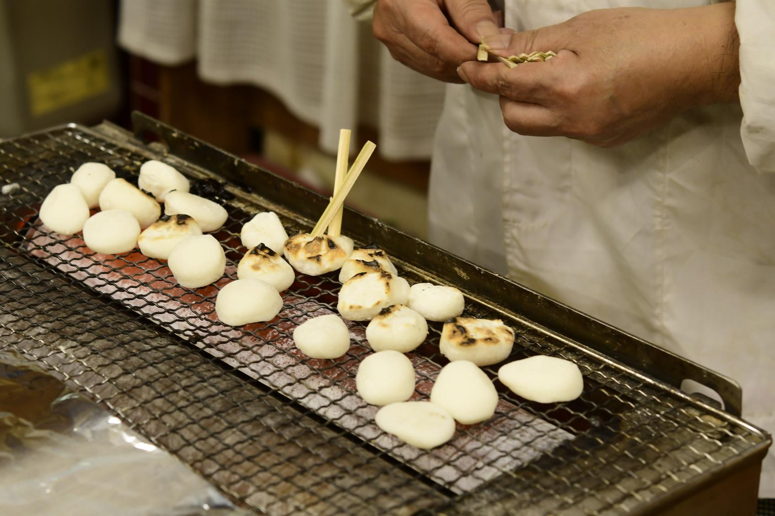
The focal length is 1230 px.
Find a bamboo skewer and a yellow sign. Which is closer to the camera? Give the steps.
Bamboo skewer: at (340, 179), depth: about 64.0 cm
Yellow sign: at (67, 83), depth: about 126.5 cm
Compare the depths: 64.0 < 126.5
Closer to the camera: bamboo skewer
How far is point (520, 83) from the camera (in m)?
0.62
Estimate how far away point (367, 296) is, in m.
0.58
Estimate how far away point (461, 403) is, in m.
0.53
